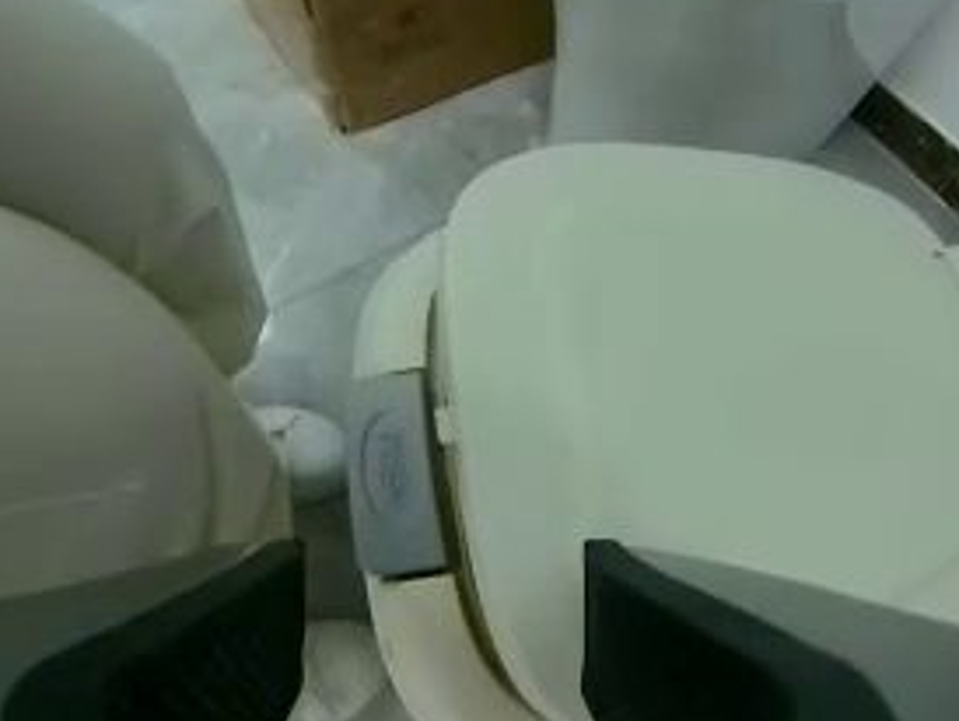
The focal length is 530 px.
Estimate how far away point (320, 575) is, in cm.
47.3
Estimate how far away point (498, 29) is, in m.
0.744
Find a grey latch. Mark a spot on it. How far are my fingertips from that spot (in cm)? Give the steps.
Where the fingertips would meet: at (404, 538), depth ≈ 10.7 cm
Grey latch: at (390, 425), depth ≈ 16.0 cm
Ahead = object depth - fingertip depth = 16.0 - 10.7 = 5.3 cm
Right of the fingertips ≈ -0.7 cm
Down from the fingertips ≈ -1.1 cm
Total distance = sqrt(ahead^2 + right^2 + down^2) = sqrt(5.3^2 + (-0.7)^2 + (-1.1)^2) = 5.5 cm
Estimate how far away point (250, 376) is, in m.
0.592
